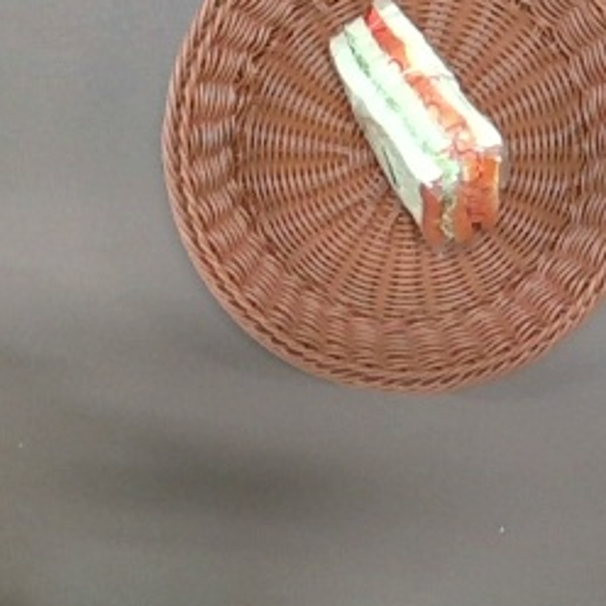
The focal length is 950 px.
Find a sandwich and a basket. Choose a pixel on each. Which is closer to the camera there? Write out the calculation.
Sandwich: at (433, 142), depth: about 48.6 cm
Basket: at (299, 233), depth: about 61.3 cm
Compare the depths: 48.6 < 61.3
Closer: sandwich
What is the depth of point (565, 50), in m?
0.573
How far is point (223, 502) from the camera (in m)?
0.685
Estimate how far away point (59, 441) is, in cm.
67.6
